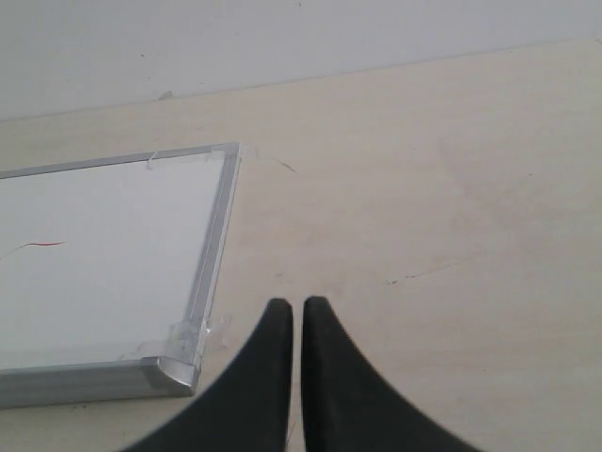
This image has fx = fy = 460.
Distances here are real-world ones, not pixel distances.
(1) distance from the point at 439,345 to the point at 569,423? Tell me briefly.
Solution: Around 77 mm.
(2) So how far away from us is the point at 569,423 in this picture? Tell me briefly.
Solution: 248 mm.
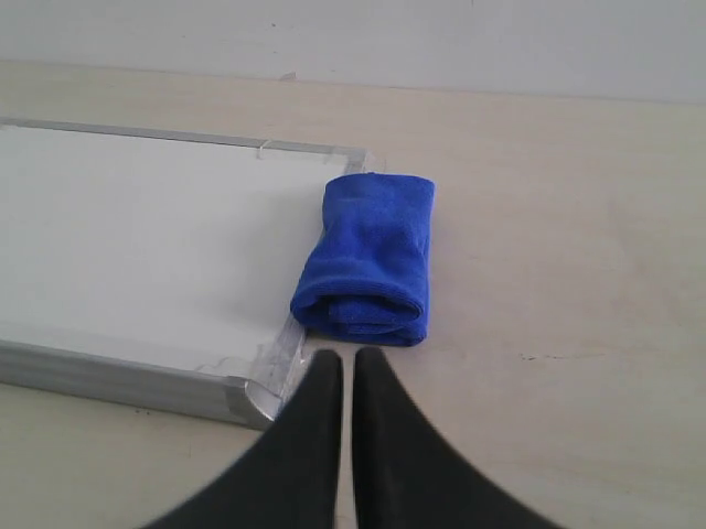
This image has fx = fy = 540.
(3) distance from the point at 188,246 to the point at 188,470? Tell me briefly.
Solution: Around 182 mm.
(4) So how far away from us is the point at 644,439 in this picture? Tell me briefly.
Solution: 287 mm.
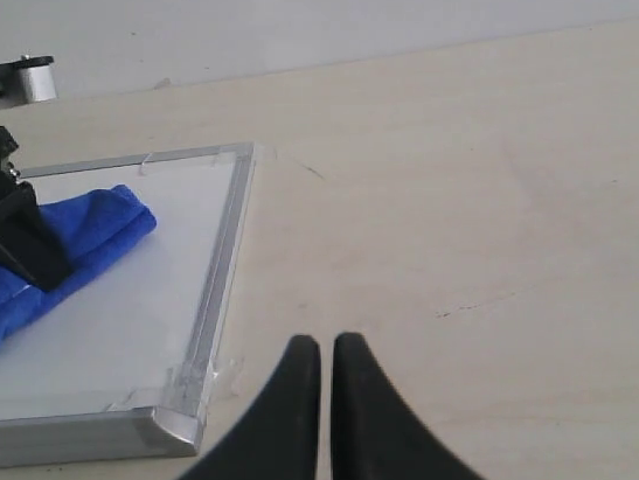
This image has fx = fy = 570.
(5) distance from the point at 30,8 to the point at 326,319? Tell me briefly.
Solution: Around 509 mm.
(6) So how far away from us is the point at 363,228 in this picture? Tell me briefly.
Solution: 415 mm.
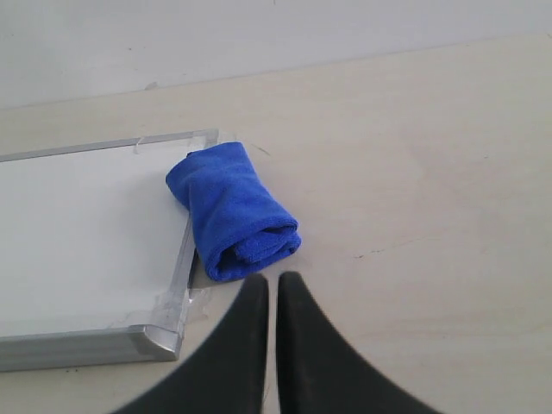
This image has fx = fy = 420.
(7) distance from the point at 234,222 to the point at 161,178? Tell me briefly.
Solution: Around 174 mm.
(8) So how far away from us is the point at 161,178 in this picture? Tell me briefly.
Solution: 468 mm.
